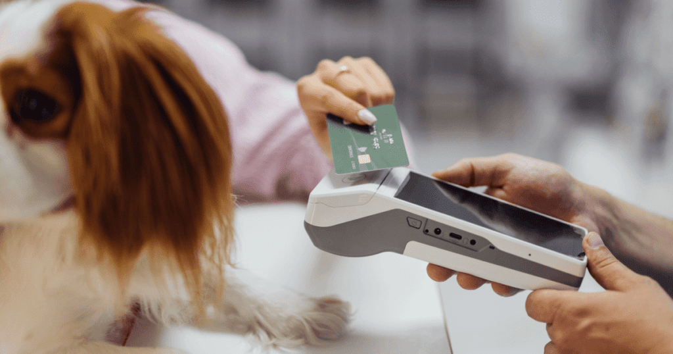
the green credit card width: 5.3 centimetres.
